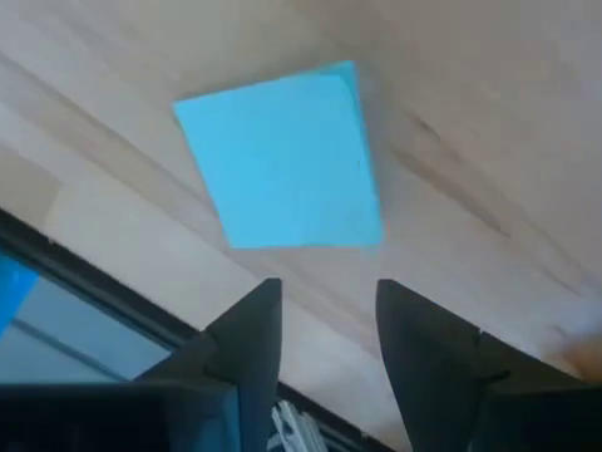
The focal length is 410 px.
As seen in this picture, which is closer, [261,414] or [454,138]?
[261,414]

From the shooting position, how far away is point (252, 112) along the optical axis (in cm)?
16.3

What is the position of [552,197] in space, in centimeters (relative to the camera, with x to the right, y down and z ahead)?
(10.5, -1.2, 16.8)

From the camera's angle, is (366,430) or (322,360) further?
(366,430)

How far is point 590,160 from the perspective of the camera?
157mm

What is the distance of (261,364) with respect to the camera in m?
0.071

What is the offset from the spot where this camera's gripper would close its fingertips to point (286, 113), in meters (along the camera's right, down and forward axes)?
(-0.016, -0.063, 0.051)

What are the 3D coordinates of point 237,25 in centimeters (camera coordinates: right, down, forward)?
(-2.4, -7.4, 15.0)

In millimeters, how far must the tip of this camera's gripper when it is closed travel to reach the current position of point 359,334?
132

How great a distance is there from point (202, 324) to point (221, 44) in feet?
0.533

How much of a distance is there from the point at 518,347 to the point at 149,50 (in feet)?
0.753

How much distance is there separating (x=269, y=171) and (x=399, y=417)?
19.5cm

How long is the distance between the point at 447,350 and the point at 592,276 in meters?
0.163

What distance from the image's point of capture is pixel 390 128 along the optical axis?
0.163 meters

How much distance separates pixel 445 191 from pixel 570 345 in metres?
0.117

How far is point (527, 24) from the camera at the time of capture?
13.6 cm

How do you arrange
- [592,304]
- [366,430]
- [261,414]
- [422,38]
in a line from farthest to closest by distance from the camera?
[366,430], [592,304], [422,38], [261,414]

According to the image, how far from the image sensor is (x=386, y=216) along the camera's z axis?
18.6cm

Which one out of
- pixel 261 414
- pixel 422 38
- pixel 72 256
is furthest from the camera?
pixel 72 256

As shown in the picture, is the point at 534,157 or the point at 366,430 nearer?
the point at 534,157

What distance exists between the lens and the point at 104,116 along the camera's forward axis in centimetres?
18.0

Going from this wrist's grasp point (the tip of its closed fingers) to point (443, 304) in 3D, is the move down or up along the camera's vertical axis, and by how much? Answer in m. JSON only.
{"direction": "down", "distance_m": 0.022}

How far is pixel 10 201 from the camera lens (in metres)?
0.217

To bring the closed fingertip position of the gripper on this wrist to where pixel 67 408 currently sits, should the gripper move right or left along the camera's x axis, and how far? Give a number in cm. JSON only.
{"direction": "left", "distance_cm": 3.0}

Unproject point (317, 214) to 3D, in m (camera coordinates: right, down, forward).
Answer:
(0.008, -0.005, 0.181)

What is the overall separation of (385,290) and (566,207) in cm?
11.8

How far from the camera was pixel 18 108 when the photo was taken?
18.4 centimetres
